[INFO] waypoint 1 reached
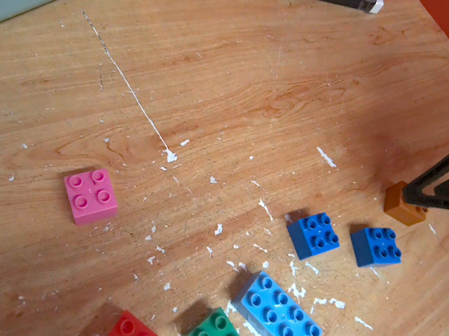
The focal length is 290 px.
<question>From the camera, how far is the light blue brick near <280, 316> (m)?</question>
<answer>That's 0.224 meters.</answer>
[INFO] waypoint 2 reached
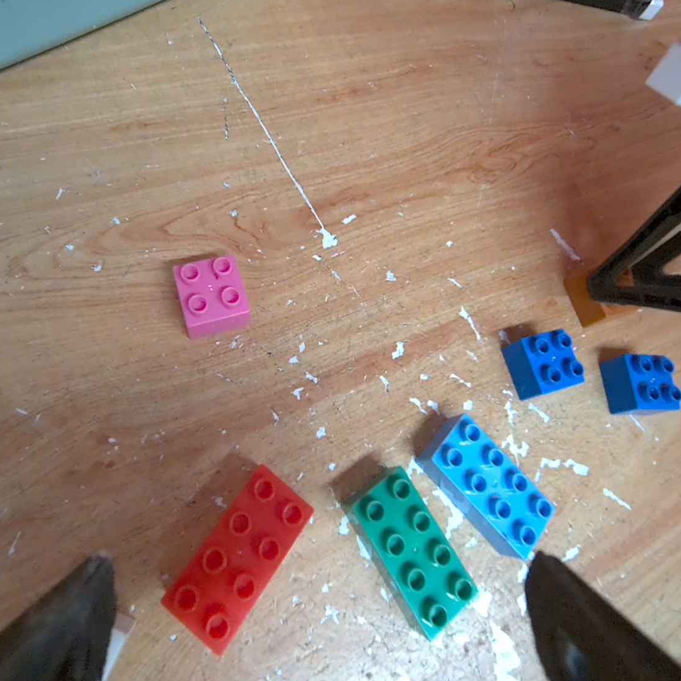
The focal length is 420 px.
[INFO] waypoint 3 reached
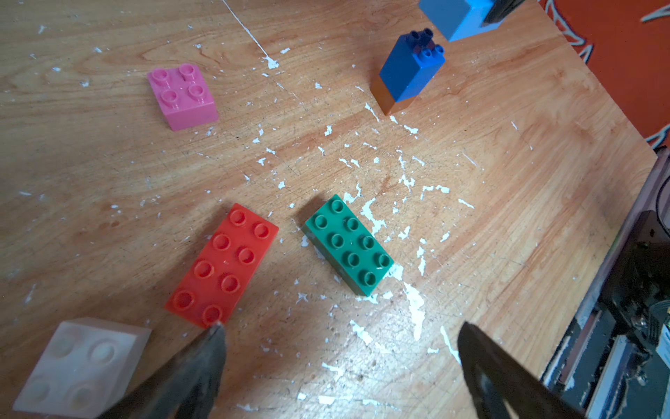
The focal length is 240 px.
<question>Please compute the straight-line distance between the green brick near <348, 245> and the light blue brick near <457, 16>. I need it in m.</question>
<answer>About 0.145 meters, straight-line.</answer>
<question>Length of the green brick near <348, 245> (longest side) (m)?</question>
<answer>About 0.062 meters.</answer>
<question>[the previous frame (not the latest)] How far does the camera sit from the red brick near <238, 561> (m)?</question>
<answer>The depth is 0.176 meters.</answer>
